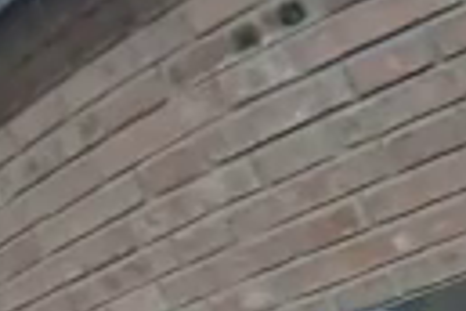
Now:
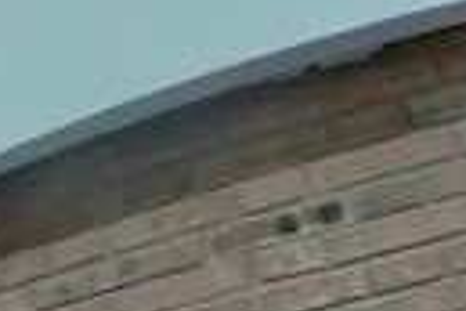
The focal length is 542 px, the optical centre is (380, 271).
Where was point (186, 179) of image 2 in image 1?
[128, 12]
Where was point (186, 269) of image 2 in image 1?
[149, 112]
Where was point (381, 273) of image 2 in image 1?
[362, 71]
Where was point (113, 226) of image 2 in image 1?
[66, 84]
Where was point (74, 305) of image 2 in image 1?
[47, 180]
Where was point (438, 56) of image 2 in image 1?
out of view
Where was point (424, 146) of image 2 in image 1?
out of view
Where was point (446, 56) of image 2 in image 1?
out of view
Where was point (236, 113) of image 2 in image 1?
out of view
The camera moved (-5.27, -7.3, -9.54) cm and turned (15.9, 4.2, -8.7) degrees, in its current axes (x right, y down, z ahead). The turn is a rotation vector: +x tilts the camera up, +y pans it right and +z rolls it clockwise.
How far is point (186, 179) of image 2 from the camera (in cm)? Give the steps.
In image 1: (128, 12)
Lens distortion: too large to triangulate
Estimated depth ≈ 84.1 cm
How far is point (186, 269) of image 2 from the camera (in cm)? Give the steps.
In image 1: (149, 112)
Lens distortion: too large to triangulate
Estimated depth ≈ 85.6 cm
